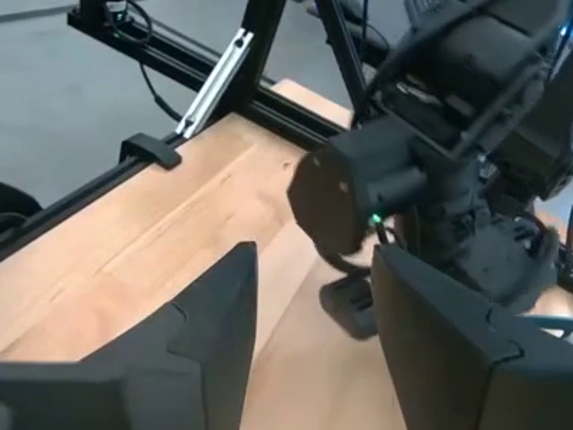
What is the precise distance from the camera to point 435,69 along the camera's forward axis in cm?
26.1

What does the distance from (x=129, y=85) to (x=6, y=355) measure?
2.082 meters

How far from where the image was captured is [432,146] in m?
0.257

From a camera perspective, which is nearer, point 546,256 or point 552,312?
point 546,256

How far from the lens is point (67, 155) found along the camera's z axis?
1669 millimetres

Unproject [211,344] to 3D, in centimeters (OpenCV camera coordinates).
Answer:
(-1.0, 1.7, 6.3)

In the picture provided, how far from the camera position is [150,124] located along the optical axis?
1987 millimetres

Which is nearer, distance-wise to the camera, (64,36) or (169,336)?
(169,336)

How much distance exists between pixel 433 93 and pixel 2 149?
1.691 meters

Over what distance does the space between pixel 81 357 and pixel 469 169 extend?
0.268 m

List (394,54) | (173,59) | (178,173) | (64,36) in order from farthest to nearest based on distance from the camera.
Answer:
(64,36), (173,59), (178,173), (394,54)

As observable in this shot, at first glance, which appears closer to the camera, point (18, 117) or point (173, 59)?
point (173, 59)

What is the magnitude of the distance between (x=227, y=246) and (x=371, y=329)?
0.547 ft

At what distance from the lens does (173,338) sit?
0.063 metres

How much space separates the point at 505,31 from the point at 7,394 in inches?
10.63

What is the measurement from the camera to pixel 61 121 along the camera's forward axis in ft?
5.906

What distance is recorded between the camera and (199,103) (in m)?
0.542

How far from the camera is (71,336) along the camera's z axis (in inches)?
12.19

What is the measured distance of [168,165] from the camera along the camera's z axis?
477mm

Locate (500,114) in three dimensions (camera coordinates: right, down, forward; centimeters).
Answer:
(11.4, -5.4, 24.9)

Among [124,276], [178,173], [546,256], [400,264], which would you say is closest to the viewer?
[400,264]

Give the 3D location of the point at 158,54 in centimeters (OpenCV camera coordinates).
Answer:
(-17.8, -22.2, 63.7)

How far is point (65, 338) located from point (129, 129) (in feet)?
5.686
